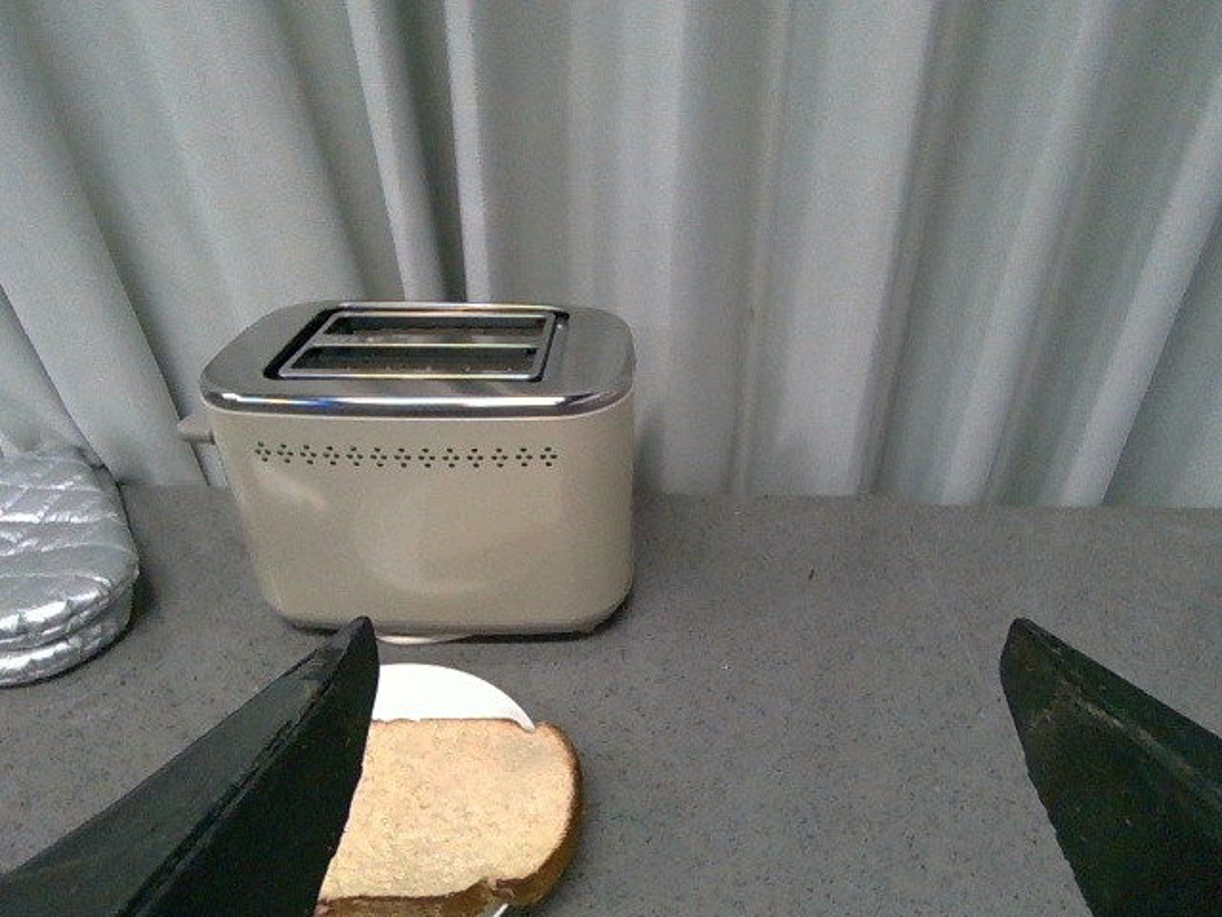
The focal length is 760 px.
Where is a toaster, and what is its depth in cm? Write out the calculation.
Location: (426, 457)
Endpoints: (224, 469), (631, 469)
Size in the image = 631 − 224 = 407 px
True size ≈ 23.7 cm
Distance = focal length × true size / size in the image = 760 × 23.7 / 407 = 44.3 cm
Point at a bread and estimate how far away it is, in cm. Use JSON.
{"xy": [464, 812], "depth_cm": 36.7}
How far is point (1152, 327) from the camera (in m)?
0.556
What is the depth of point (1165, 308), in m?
0.548
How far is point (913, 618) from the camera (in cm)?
51.8
